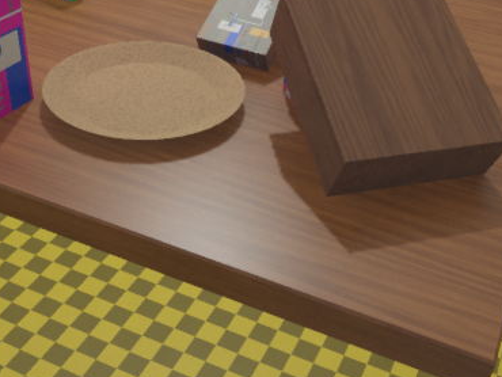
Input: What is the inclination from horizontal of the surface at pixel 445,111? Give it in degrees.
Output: 23 degrees
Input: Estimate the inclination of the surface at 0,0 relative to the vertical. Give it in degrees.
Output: 0 degrees
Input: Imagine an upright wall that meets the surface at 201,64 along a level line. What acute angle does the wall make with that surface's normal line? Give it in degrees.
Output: 24 degrees
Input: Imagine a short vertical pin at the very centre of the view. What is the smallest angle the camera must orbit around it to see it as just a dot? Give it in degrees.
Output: 54 degrees
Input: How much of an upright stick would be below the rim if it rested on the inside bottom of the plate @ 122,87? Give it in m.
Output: 0.010 metres
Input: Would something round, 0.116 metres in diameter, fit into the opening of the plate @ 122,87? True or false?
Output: True
